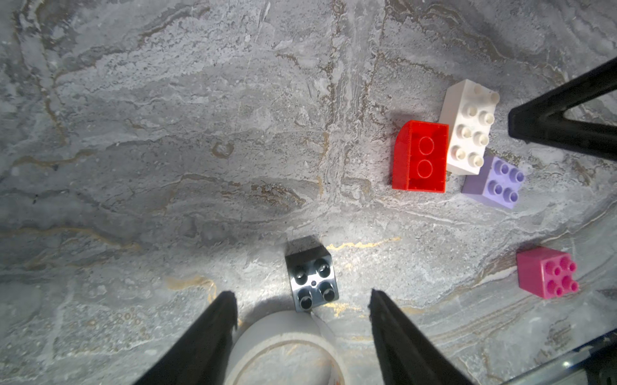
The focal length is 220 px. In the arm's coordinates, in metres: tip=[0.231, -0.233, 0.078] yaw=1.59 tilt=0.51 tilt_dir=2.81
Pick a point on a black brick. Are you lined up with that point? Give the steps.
Black brick: pixel (312, 278)
Where the gripper would land: (287, 257)
Gap right in the picture ≈ 0.017 m
Gap up in the picture ≈ -0.011 m
Picture right, in the arm's axes = (cos(yaw), sin(yaw)) = (cos(1.59), sin(1.59)) = (-0.019, 1.000)
Picture up, in the arm's axes = (-sin(yaw), cos(yaw)) = (-1.000, -0.019)
Move = gap right × picture right + gap up × picture up = 0.017 × (-0.019, 1.000) + (-0.011) × (-1.000, -0.019) = (0.011, 0.017) m
Goal = tip + move = (0.231, -0.233) + (0.011, 0.017) = (0.242, -0.216) m
Length of the move = √(0.011² + 0.017²) = 0.02025 m
Lined up (within 0.02 m)? 0.02025 ≥ 0.02, so no
